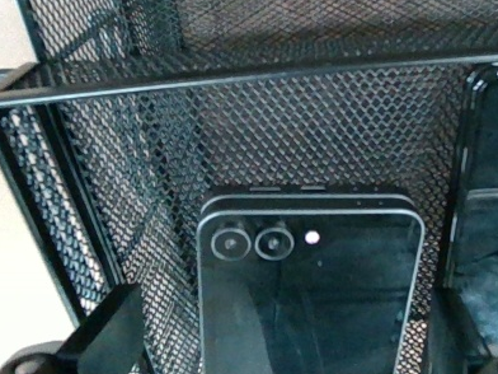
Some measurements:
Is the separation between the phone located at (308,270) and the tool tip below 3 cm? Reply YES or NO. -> YES
